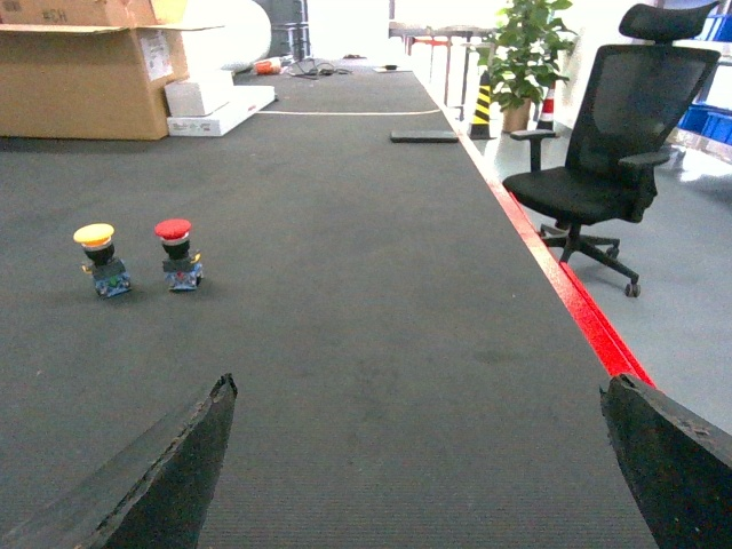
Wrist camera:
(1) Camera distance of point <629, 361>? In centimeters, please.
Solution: Depth: 43.5 cm.
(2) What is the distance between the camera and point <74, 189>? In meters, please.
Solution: 0.843 m or so.
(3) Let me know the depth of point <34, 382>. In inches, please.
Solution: Looks like 15.9 in.
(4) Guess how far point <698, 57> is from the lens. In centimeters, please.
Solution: I'd say 172.5 cm.
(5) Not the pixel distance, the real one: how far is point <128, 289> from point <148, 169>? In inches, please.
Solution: Around 20.0 in.
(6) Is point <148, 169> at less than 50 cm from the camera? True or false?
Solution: False
